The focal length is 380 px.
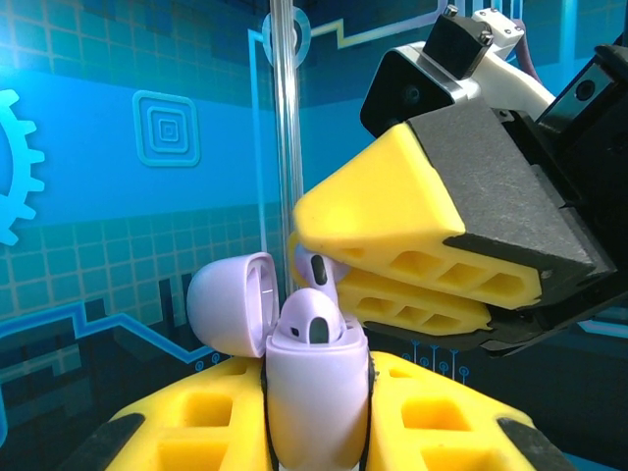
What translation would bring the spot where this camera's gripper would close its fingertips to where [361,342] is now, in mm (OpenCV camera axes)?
(8, -14, -21)

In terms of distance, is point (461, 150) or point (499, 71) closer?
point (461, 150)

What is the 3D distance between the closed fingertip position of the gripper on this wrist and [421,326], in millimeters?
46

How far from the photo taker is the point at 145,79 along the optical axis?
0.58 m

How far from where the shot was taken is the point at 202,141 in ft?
2.20

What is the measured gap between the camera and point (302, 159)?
82.8 centimetres

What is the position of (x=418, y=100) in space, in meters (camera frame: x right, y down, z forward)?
(0.044, -0.057, 0.161)

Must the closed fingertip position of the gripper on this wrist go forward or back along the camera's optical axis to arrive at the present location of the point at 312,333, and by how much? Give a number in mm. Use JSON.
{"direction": "back", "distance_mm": 21}

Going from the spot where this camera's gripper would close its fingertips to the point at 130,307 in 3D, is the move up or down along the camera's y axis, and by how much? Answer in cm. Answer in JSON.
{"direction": "down", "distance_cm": 7.6}

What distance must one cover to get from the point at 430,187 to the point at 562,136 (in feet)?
0.21

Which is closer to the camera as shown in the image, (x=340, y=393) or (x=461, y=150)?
(x=340, y=393)

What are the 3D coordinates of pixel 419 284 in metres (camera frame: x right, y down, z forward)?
(0.028, 0.013, 0.101)

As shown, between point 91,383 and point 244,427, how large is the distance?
1.914 ft

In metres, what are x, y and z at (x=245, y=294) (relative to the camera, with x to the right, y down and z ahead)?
(-0.014, 0.012, 0.077)

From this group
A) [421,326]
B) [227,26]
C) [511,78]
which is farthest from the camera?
[227,26]

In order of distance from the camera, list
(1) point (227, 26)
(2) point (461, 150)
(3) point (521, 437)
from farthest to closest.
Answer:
(1) point (227, 26) > (2) point (461, 150) > (3) point (521, 437)

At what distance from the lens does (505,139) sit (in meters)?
0.10

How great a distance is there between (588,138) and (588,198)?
0.061ft

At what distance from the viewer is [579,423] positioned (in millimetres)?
589

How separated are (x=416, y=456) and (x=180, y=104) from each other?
67.1cm

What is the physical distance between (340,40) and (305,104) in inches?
5.50

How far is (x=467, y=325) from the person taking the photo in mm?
119

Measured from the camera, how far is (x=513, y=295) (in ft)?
0.32

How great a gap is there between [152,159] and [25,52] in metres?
0.20

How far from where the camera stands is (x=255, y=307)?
8.0 cm

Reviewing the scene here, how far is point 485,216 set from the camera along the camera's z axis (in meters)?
0.09

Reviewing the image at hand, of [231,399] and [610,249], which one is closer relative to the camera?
[231,399]
